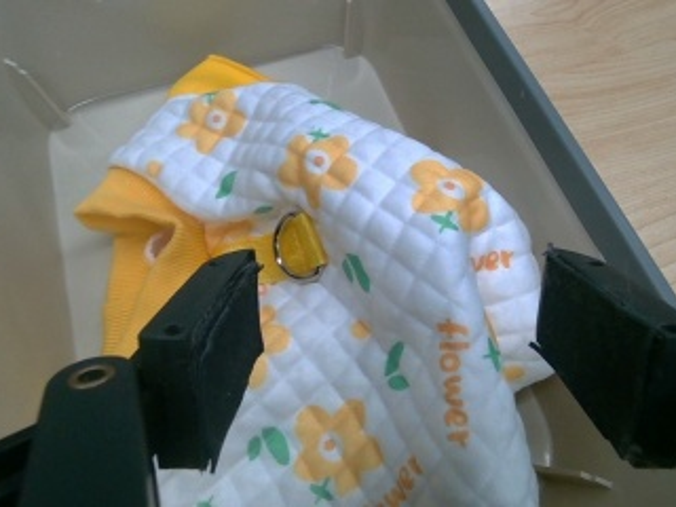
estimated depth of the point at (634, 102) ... 25.4 centimetres
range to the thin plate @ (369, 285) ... not in the image
